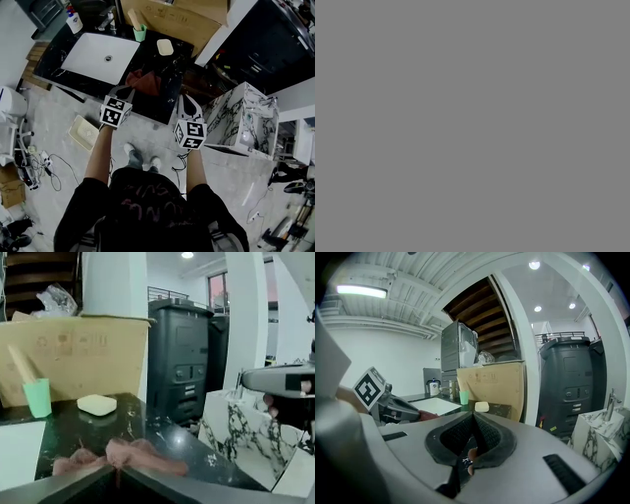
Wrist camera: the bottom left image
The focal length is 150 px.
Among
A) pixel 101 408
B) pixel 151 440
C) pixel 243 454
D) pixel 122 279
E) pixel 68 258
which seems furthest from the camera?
pixel 68 258

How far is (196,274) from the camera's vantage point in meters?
5.960

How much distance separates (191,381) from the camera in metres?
1.141

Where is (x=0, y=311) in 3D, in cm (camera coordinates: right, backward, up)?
(-93.2, -55.9, 46.4)

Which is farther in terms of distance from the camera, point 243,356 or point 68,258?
point 68,258

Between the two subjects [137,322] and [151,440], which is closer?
[151,440]

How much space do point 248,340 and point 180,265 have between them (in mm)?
6646

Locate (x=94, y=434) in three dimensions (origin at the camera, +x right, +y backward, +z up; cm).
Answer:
(-12.1, -26.4, -11.5)

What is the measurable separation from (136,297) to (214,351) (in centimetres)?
96.6

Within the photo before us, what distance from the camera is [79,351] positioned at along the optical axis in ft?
1.296

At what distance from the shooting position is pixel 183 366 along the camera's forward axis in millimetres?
1068

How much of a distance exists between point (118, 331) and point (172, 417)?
2.719 ft

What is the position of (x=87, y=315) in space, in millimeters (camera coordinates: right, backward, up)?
(-187, -374, 184)

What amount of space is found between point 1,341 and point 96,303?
1193 mm

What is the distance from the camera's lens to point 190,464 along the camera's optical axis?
21.9 centimetres

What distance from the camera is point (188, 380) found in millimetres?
1119

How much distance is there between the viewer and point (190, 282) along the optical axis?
6185 millimetres

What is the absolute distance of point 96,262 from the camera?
1148 mm

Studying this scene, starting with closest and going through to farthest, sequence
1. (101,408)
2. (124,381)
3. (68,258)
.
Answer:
(101,408)
(124,381)
(68,258)

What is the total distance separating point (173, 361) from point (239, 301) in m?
0.704

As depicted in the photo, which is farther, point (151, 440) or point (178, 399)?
point (178, 399)

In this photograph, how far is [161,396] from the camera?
105.3cm

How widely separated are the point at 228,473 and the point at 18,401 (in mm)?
566
